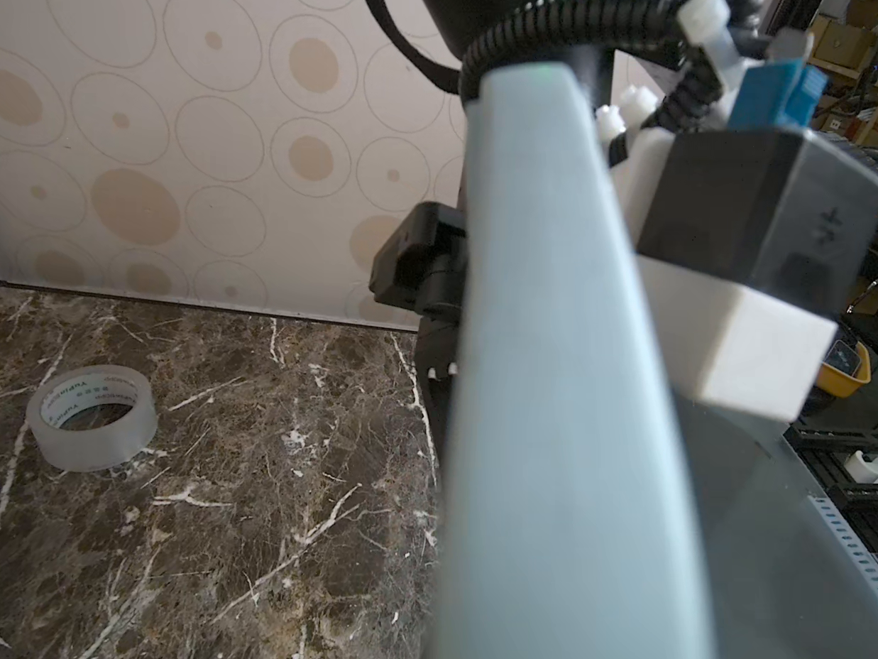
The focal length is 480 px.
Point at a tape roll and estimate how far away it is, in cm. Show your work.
Position in the image: (96, 448)
Opposite edges: (77, 369), (108, 466)
Size in the image = sqrt((108 - 77)^2 + (466 - 369)^2) = 102 px
Real size ≈ 10.5 cm
Depth = focal length * real size / size in the image = 480 * 10.5 / 102 = 49.4 cm
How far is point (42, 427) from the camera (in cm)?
44.4
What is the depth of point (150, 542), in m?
0.435
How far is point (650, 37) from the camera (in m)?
0.103
